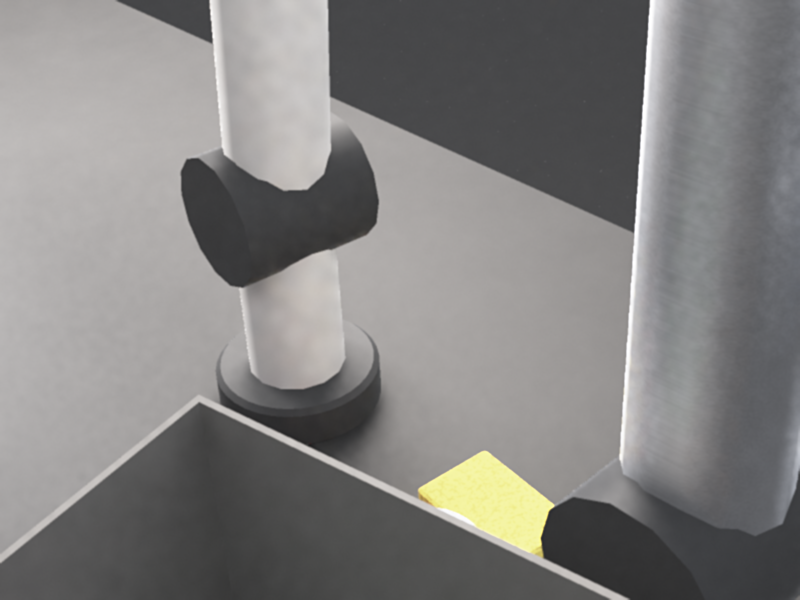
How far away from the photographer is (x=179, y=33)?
1550 millimetres

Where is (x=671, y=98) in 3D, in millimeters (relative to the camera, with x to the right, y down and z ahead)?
(104, -77, 511)

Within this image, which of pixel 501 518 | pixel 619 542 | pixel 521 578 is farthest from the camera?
pixel 501 518

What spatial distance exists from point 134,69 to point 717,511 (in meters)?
1.03

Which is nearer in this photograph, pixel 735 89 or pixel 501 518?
pixel 735 89

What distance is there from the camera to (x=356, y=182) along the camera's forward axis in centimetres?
88.9

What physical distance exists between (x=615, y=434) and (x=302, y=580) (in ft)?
1.11

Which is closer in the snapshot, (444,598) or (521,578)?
(521,578)

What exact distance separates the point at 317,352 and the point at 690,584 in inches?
16.09

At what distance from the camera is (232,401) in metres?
0.97

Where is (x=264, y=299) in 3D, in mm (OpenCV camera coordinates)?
(-94, 0, 923)

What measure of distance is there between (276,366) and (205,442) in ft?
0.88

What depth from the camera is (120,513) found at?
650mm

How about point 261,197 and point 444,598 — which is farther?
point 261,197

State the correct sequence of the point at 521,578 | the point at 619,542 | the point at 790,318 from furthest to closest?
the point at 619,542 → the point at 521,578 → the point at 790,318

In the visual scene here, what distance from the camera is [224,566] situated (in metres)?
0.74

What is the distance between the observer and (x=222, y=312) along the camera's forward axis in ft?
3.63

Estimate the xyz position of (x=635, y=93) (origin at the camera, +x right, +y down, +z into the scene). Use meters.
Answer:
(0.522, -0.457, 2.952)

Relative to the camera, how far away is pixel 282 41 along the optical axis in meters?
0.80

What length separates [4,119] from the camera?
54.96 inches

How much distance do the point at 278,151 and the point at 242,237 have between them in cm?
6.1

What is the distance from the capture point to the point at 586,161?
2724mm

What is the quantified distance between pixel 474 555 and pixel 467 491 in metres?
0.27
